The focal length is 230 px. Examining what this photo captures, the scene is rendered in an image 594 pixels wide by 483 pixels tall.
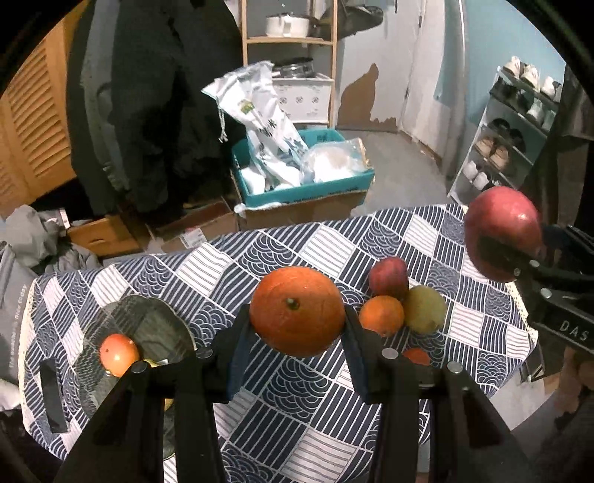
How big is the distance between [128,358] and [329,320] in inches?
12.03

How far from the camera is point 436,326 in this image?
26.3 centimetres

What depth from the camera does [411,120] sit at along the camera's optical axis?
4.789 feet

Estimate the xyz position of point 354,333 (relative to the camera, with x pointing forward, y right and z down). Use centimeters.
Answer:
(8.8, 2.4, 3.4)

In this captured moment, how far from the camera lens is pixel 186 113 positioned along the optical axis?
1.482 feet

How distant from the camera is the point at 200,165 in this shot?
57.1 centimetres

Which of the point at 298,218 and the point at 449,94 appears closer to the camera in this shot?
the point at 298,218

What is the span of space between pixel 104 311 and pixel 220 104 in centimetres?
46.6

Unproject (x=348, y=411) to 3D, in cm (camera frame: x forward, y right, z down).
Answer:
(23.5, 6.8, 20.8)

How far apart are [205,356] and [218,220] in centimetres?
69.4

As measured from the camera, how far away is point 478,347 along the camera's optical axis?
276mm

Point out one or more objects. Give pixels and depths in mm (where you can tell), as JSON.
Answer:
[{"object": "reddish fruit", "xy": [119, 353], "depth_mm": 222}, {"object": "yellowish fruit", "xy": [425, 308], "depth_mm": 276}, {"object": "white sack", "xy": [264, 123]}, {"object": "grey bag", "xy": [15, 308]}, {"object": "small apple", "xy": [388, 277], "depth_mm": 302}, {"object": "teal box", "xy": [308, 190], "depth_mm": 532}]

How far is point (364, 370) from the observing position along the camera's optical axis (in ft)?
0.22

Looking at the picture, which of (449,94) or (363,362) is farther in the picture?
(449,94)

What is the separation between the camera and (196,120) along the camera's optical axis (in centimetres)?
46.6

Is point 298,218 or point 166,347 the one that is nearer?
point 166,347

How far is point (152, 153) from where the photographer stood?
0.43m

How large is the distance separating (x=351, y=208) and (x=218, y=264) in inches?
17.35
